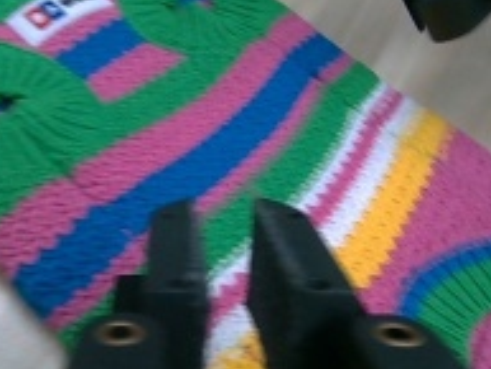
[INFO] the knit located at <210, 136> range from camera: 181 millimetres
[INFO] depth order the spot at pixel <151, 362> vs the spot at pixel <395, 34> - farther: The spot at pixel <395, 34>
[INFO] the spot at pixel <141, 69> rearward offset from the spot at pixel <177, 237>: 99 millimetres
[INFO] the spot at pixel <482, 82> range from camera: 269 millimetres
